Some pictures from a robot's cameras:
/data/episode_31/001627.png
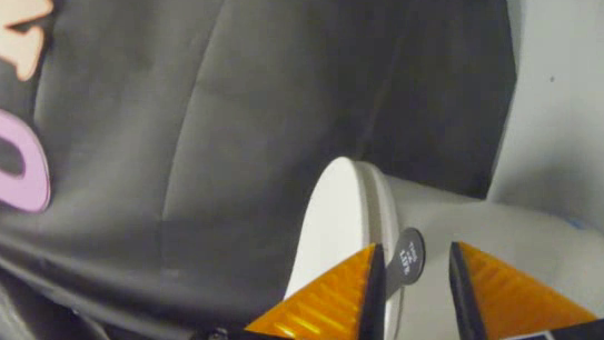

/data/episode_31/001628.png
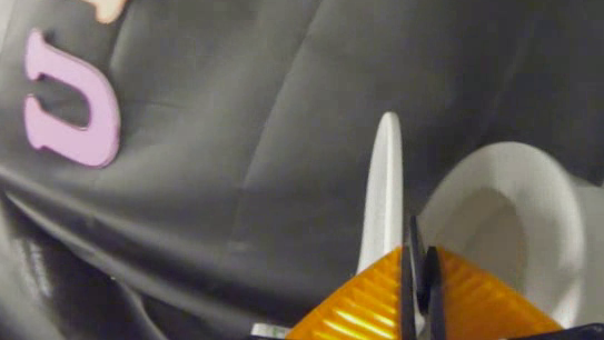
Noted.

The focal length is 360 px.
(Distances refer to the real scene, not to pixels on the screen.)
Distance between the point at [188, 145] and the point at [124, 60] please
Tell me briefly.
Just about 22.4 centimeters.
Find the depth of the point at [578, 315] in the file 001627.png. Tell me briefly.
Depth: 7.2 centimeters.
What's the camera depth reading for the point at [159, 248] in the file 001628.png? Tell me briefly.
It's 75.4 centimeters away.
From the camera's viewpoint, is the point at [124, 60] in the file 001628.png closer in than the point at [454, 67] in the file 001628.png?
Nope
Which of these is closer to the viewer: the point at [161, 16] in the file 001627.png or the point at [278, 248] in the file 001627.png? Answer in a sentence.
It looks like the point at [161, 16] in the file 001627.png is nearer.
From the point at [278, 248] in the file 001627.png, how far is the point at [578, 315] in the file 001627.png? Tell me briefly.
My estimate is 67.4 centimeters.
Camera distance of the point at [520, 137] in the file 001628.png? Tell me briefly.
Estimated at 49.5 centimeters.
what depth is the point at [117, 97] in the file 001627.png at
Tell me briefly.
60.8 centimeters or so.
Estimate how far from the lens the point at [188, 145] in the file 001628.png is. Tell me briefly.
Depth: 63.1 centimeters.
